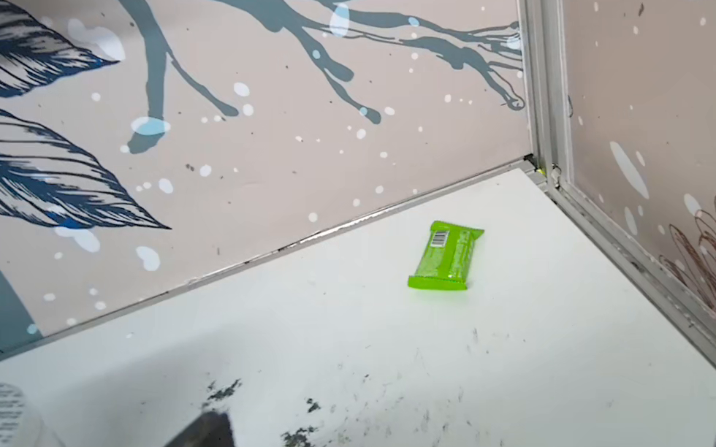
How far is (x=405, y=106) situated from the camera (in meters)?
0.55

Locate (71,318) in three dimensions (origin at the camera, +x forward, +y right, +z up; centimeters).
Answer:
(59.6, -27.6, -8.2)

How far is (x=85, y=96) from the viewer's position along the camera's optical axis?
19.76 inches

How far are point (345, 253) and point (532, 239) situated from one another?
0.19 metres

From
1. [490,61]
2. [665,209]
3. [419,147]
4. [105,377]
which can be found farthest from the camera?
[419,147]

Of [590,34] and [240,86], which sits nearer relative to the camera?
[590,34]

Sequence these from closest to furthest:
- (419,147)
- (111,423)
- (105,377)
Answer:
(111,423)
(105,377)
(419,147)

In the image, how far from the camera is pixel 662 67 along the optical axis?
328 mm

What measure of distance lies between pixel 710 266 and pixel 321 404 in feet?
1.08

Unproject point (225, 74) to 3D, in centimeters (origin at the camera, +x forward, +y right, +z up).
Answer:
(50.7, -12.2, 13.8)

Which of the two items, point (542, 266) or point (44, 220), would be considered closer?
point (542, 266)

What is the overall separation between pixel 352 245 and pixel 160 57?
244mm

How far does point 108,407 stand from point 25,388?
97 mm

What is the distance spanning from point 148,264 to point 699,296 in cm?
54.8

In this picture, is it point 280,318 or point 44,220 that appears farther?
point 44,220

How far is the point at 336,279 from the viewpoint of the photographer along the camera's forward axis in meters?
0.50

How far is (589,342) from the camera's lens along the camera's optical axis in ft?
1.18

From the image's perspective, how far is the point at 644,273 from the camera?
0.44 meters

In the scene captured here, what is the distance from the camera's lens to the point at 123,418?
45.4cm

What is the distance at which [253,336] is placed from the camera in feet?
1.57

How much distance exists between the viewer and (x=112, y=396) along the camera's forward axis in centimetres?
47.6

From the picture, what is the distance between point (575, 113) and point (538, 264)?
0.19 m

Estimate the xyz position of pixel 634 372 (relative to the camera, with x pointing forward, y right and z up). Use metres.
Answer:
(0.329, 0.197, -0.100)
